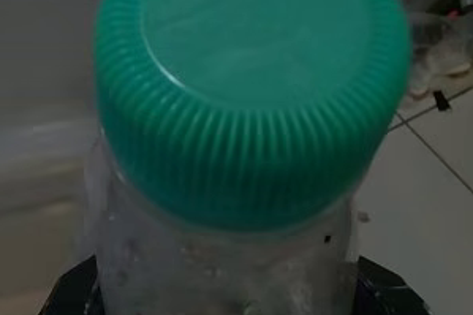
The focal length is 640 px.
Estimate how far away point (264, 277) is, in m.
0.08
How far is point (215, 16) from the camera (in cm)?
6.9
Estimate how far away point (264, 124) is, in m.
0.06
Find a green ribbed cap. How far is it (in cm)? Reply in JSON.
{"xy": [253, 43], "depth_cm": 6.7}
